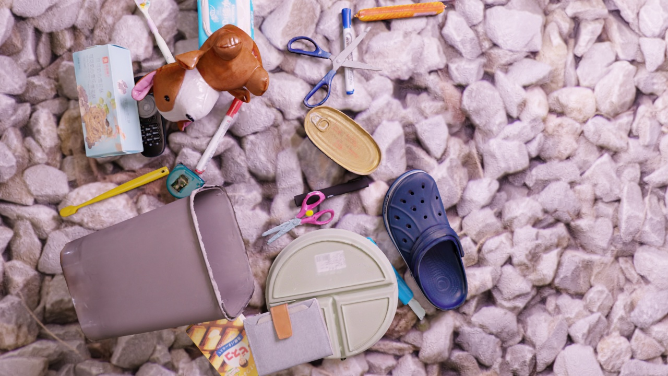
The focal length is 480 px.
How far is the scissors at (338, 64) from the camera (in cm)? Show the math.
Edges: (290, 52), (370, 27)
Physical size across the view ≈ 14.3 cm
Apparent size = √((370 − 290)² + (52 − 27)²) = 84 px
Distance = focal length × physical size ÷ apparent size = 480 × 14.3 ÷ 84 = 81.7 cm
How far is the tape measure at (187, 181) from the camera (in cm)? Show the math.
Edges: (177, 164), (201, 187)
Physical size across the view ≈ 5.6 cm
Apparent size = √((201 − 177)² + (187 − 164)²) = 33 px
Distance = focal length × physical size ÷ apparent size = 480 × 5.6 ÷ 33 = 81.5 cm
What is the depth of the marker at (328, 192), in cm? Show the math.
Edges: (294, 202), (371, 179)
Physical size across the view ≈ 14.0 cm
Apparent size = √((371 − 294)² + (202 − 179)²) = 80 px
Distance = focal length × physical size ÷ apparent size = 480 × 14.0 ÷ 80 = 84.0 cm
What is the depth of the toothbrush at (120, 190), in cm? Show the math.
Edges: (60, 214), (168, 169)
Physical size across the view ≈ 19.9 cm
Apparent size = √((168 − 60)² + (214 − 169)²) = 117 px
Distance = focal length × physical size ÷ apparent size = 480 × 19.9 ÷ 117 = 81.6 cm
